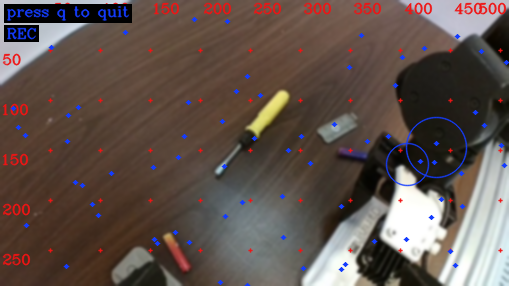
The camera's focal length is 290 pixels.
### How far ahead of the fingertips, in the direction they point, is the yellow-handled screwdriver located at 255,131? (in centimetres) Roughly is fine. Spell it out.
twenty-five centimetres

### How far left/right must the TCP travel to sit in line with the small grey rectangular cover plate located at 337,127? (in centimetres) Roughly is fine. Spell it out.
seven centimetres right

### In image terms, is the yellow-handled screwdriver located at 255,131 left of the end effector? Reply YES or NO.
YES

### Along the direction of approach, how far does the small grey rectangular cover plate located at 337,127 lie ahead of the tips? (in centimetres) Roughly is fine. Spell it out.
twenty-nine centimetres

